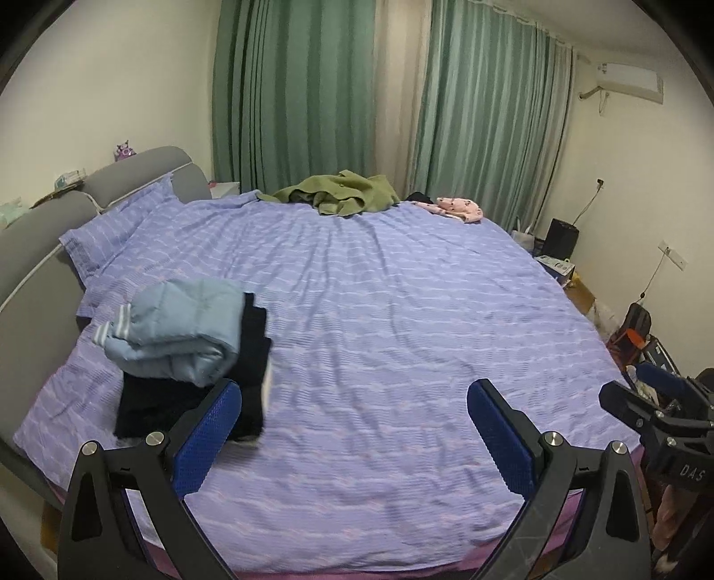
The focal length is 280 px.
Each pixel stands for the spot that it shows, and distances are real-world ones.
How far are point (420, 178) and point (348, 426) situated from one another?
223.8 centimetres

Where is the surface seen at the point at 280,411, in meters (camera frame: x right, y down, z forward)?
(-0.144, 0.211, 0.495)

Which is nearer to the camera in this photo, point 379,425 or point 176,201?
point 379,425

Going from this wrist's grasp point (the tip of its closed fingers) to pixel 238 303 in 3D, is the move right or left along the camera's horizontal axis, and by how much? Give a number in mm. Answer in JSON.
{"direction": "left", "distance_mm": 182}

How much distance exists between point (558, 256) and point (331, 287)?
2.63 meters

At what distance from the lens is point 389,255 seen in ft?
3.18

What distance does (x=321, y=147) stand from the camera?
79.35 inches

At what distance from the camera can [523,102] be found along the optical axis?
1652mm

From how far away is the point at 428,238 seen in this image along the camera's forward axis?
1.16 meters

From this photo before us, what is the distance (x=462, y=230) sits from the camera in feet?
4.38

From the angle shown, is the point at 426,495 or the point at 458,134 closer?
the point at 426,495

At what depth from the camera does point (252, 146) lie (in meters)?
1.91

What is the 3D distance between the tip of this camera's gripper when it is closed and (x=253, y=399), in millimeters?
313

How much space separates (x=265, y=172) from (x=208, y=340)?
215.6 cm

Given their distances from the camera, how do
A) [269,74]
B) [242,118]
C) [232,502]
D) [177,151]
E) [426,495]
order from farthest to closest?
[242,118] → [269,74] → [177,151] → [426,495] → [232,502]

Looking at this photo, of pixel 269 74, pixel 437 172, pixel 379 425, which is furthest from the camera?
pixel 437 172

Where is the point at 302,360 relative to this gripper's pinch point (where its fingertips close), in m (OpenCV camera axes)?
(-0.113, 0.093, 0.469)

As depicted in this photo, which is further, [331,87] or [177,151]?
[331,87]

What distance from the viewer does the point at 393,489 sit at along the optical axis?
0.39 meters

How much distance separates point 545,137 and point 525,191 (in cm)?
65.7

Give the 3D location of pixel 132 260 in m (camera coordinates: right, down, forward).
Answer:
(-0.684, -0.132, 0.639)

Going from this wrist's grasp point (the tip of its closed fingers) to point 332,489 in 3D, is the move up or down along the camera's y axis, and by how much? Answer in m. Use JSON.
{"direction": "down", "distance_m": 0.279}

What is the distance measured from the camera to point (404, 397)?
1.775 feet

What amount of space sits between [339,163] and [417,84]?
3.198ft

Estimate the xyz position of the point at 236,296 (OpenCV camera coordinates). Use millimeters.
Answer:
(-188, -11, 416)

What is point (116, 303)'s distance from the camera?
535mm

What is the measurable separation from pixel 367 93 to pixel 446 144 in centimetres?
79.4
